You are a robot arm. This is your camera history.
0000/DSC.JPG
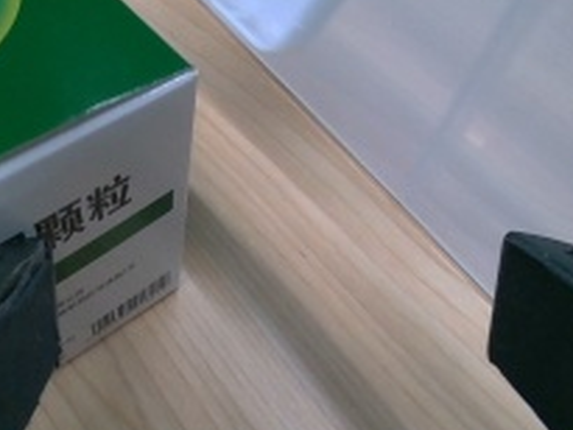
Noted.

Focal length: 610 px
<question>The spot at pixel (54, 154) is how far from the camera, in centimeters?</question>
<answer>It's about 8.5 cm away.</answer>
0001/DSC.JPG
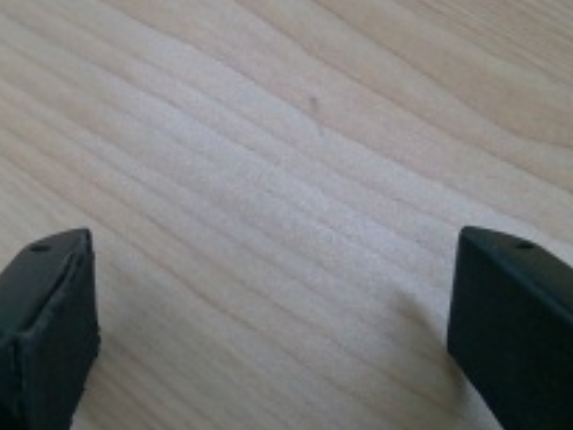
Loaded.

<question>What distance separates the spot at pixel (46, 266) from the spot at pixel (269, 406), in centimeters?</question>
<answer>About 4.7 cm.</answer>
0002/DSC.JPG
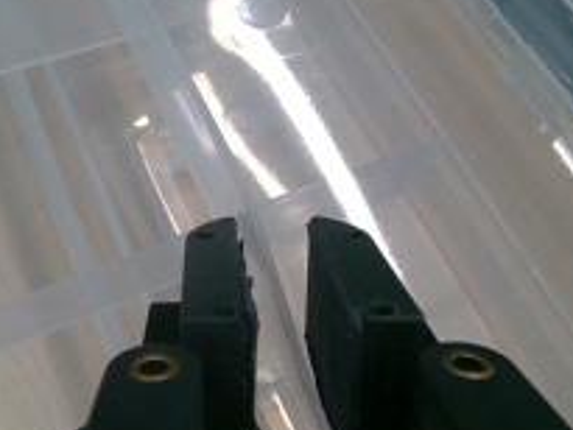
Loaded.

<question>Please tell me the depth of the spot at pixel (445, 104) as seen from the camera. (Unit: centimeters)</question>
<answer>34.8 cm.</answer>
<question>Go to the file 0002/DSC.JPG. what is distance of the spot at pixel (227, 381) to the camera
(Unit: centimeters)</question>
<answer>Roughly 7.6 cm.</answer>
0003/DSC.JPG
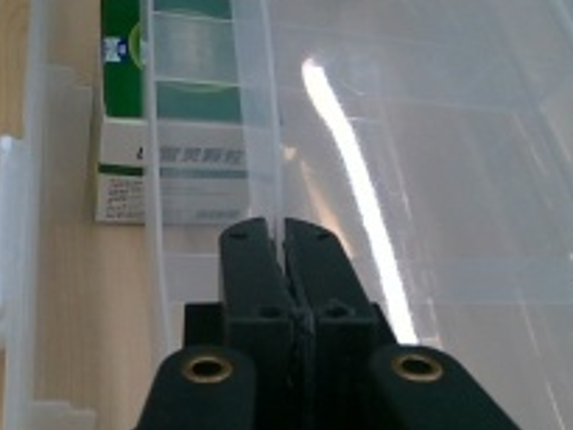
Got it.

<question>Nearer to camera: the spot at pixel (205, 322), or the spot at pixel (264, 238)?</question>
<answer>The spot at pixel (205, 322) sits closer.</answer>
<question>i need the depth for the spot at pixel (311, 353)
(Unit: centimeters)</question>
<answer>Roughly 8.1 cm from the viewpoint.</answer>
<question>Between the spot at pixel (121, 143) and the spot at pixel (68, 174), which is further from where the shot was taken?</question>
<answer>The spot at pixel (68, 174).</answer>
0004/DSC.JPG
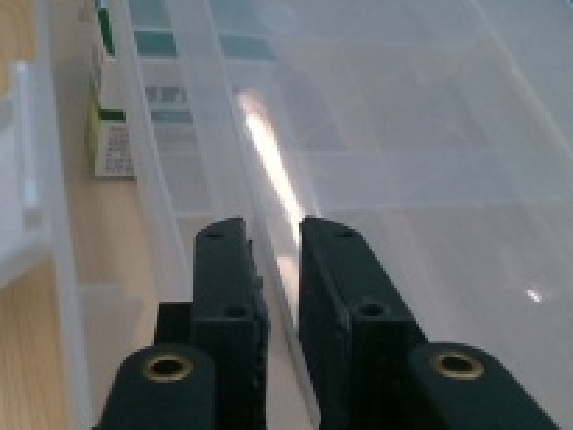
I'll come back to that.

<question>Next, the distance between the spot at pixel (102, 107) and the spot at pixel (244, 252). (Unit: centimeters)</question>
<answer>It's about 18.6 cm.</answer>
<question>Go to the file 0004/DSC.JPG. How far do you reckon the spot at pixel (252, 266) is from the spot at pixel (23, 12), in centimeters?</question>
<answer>Somewhere around 32.9 cm.</answer>
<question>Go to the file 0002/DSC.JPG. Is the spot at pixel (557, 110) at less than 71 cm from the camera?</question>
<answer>Yes.</answer>
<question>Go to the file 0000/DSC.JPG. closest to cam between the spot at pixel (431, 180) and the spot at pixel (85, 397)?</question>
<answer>That would be the spot at pixel (85, 397).</answer>
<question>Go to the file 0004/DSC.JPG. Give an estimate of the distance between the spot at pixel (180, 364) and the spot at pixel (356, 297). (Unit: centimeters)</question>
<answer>~2.6 cm</answer>
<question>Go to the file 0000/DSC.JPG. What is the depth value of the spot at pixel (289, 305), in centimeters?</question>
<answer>15.9 cm from the camera.</answer>
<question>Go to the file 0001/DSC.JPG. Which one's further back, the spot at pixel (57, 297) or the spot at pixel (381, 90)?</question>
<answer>The more distant is the spot at pixel (381, 90).</answer>
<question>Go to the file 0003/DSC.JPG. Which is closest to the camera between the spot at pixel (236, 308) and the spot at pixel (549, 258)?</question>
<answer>Looks like the spot at pixel (236, 308).</answer>
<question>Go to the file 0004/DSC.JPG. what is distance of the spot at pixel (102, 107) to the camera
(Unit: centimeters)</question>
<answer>Roughly 26.3 cm from the viewpoint.</answer>
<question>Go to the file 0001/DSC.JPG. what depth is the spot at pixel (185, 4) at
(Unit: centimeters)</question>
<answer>About 13.7 cm from the camera.</answer>
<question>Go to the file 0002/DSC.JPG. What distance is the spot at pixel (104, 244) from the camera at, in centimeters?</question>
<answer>It's 27.1 cm away.</answer>
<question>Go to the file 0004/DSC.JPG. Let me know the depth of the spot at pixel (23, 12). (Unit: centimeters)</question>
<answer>Close to 35.5 cm.</answer>
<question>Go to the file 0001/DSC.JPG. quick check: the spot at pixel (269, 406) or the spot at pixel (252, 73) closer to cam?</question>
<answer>the spot at pixel (269, 406)</answer>
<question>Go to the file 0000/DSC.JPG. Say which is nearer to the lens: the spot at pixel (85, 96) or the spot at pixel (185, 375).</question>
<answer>That would be the spot at pixel (85, 96).</answer>
